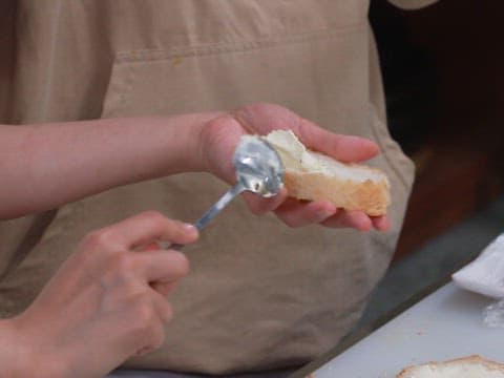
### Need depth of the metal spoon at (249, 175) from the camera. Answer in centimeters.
158.0 cm.

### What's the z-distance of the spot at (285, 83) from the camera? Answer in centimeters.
It's roughly 190.9 cm from the lens.

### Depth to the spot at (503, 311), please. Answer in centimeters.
It's 166.4 cm away.

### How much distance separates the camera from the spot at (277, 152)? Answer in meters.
1.598 m or so.

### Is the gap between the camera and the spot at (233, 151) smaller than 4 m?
Yes

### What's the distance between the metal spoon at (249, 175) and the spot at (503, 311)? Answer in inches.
Looks like 10.2 in.

